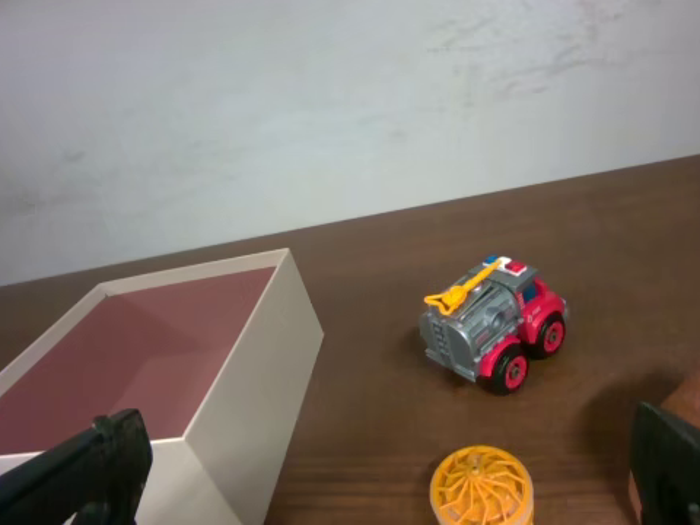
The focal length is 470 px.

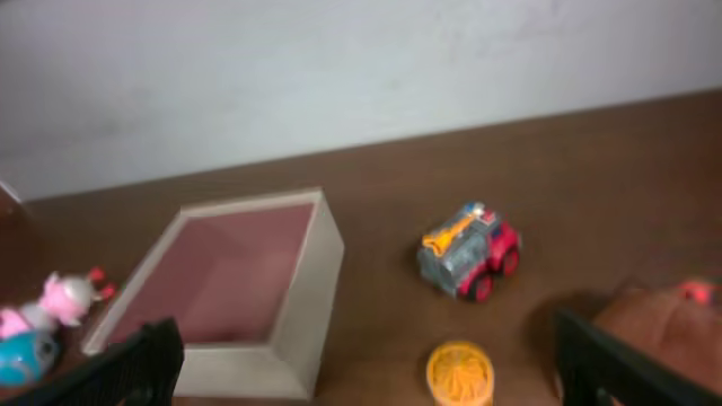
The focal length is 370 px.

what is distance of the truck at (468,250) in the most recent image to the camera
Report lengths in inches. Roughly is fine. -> 13 in.
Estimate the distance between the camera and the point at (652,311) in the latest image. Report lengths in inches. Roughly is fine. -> 9 in.
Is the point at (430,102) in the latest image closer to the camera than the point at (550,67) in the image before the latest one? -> No.
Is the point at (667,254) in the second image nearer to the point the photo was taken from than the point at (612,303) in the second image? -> No.
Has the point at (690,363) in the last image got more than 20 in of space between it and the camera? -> No.
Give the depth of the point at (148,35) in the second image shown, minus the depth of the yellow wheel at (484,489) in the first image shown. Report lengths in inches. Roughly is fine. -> 14 in.
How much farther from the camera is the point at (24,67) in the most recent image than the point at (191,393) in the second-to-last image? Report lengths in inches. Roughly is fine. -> 10 in.
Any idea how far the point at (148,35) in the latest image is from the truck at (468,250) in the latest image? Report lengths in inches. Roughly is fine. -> 24 in.
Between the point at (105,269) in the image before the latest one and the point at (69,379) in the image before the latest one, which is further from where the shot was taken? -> The point at (105,269) in the image before the latest one.
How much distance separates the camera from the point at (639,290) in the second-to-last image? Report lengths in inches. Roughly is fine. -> 14 in.
